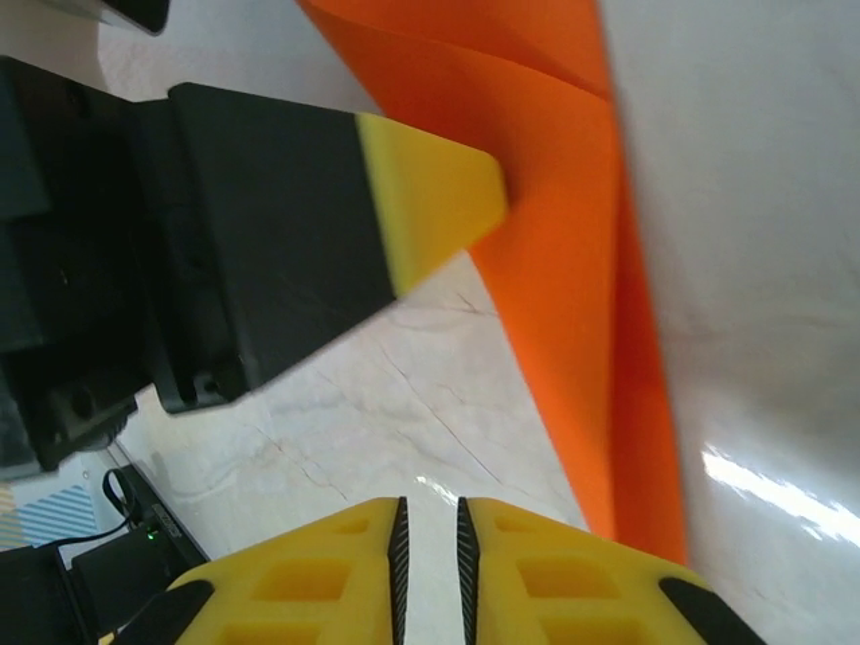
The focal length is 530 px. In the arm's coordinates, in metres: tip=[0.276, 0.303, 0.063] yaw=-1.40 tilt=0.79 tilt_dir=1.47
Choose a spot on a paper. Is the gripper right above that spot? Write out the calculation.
Paper: at (571, 269)
Spot straight below the gripper: (580, 425)
Gap right in the picture ≈ -0.005 m
Gap up in the picture ≈ 0.038 m
Picture right, in the arm's axes = (cos(yaw), sin(yaw)) = (cos(-1.40), sin(-1.40)) = (0.170, -0.985)
Picture up, in the arm's axes = (-sin(yaw), cos(yaw)) = (0.985, 0.170)
Move = gap right · picture right + gap up · picture up = -0.005 · (0.170, -0.985) + 0.038 · (0.985, 0.170) = (0.037, 0.011) m
Goal = tip + move = (0.276, 0.303) + (0.037, 0.011) = (0.313, 0.314) m
Distance to move = √(0.037² + 0.011²) = 0.039 m
Lined up (within 0.02 m)? 0.039 ≥ 0.02, so no
